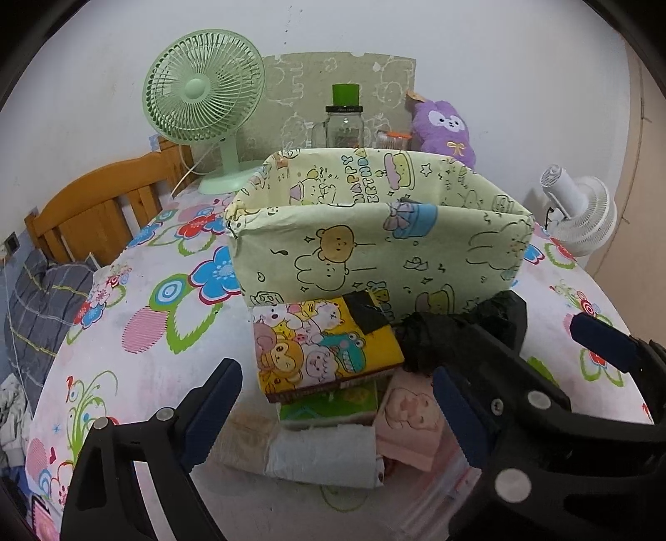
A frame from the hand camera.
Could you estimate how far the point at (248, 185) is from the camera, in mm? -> 157 millimetres
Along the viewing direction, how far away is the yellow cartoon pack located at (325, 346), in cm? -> 12.7 centimetres
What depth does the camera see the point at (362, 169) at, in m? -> 0.244 metres
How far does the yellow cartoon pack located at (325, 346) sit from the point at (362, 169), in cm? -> 19.6 centimetres
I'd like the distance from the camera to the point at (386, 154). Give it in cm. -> 23.5 centimetres
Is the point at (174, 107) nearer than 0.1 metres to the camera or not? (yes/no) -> no
